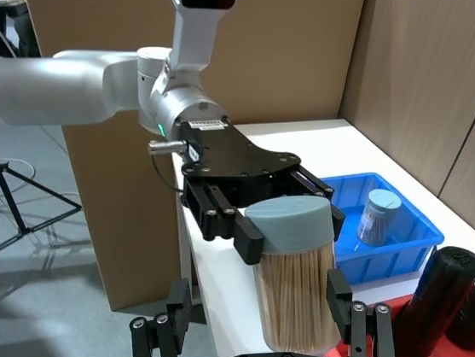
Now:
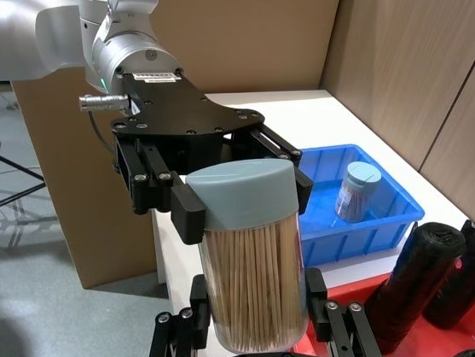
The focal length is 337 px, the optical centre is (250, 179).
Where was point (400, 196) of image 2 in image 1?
[420, 221]
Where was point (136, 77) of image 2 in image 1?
[191, 125]
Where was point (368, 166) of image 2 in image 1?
[389, 194]
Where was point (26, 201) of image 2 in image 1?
[58, 225]
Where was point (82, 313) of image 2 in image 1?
[110, 334]
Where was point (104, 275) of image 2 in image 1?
[132, 298]
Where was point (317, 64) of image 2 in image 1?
[336, 95]
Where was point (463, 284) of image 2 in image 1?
out of view
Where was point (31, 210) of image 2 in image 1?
[62, 234]
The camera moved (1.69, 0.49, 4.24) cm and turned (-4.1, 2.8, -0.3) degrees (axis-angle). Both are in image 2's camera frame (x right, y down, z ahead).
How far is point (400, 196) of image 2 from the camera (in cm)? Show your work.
Same point in image 1: (420, 221)
Lens distortion: small
Corrected for the turn = (420, 221) rotated by (4.1, -2.8, 0.3) degrees = (399, 197)
Shift in x = 399 - 400 = -1 px, too small to triangulate
Depth by eye ≈ 47.4 cm
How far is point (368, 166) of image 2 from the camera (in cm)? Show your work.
Same point in image 1: (389, 194)
Lens distortion: small
Corrected for the turn = (389, 194) rotated by (4.1, -2.8, 0.3) degrees = (370, 170)
Shift in y = 170 - 166 = 4 px, too small to triangulate
Depth by eye ≈ 48.6 cm
